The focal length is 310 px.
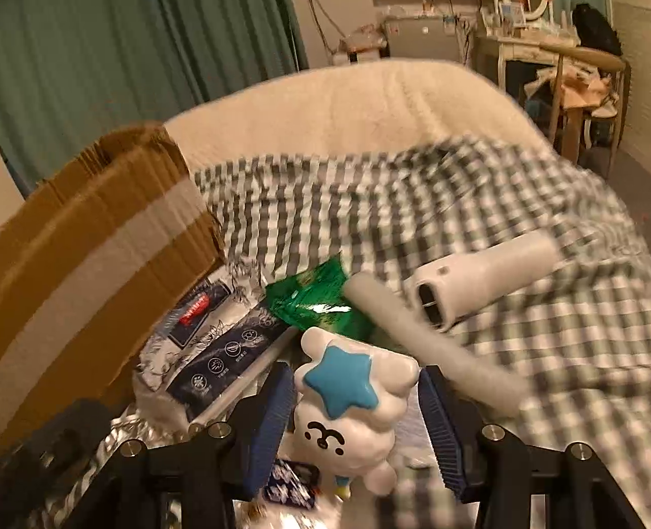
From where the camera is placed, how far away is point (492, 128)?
0.289m

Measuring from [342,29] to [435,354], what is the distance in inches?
86.58

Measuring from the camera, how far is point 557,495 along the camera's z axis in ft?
0.156

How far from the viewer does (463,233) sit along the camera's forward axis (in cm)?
22.7

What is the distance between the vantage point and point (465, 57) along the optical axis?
1.441 m

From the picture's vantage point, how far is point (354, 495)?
5.15 inches

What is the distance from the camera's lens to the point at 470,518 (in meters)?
0.096

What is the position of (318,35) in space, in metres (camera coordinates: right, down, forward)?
(-0.094, -1.556, 1.716)

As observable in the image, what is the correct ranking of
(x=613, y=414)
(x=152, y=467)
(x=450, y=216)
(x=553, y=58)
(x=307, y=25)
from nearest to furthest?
(x=152, y=467) < (x=613, y=414) < (x=450, y=216) < (x=553, y=58) < (x=307, y=25)

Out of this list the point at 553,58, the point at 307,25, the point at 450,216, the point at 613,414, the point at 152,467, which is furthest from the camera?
the point at 307,25

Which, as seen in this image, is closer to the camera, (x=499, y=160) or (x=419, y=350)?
(x=419, y=350)

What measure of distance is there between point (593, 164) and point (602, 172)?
0.094 metres

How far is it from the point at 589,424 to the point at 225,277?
241 millimetres

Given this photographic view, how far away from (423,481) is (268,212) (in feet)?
0.881

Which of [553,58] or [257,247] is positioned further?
[553,58]

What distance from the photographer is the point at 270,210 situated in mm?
312

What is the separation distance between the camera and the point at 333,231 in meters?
0.280

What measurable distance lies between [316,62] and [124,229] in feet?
7.156

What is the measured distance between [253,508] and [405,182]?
0.300 meters

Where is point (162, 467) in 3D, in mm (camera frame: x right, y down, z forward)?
(-46, 53, 63)

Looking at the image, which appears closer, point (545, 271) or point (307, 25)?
point (545, 271)

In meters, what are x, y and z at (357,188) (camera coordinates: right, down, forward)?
(0.031, -0.076, 0.308)

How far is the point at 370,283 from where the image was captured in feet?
0.628
